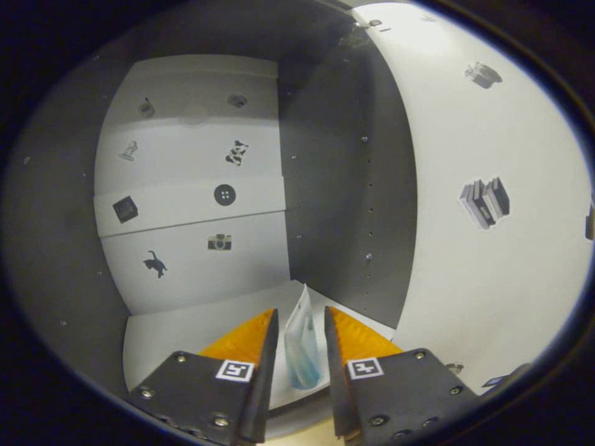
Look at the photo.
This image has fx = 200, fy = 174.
[request] How far back from the lens is the surface at 360,295? Answer in a sentence.
[reply] The camera depth at the surface at 360,295 is 25.9 cm.
[request] Not the pixel distance, the real one: how far is the white cabinet floor near 181,334 from the surface at 302,370? Answer in a sentence.
[reply] The distance from the white cabinet floor near 181,334 to the surface at 302,370 is 21.0 cm.
[request] Check whether the distance from the camera to the surface at 243,282 exceeds 20 cm. (yes/no)
[reply] yes
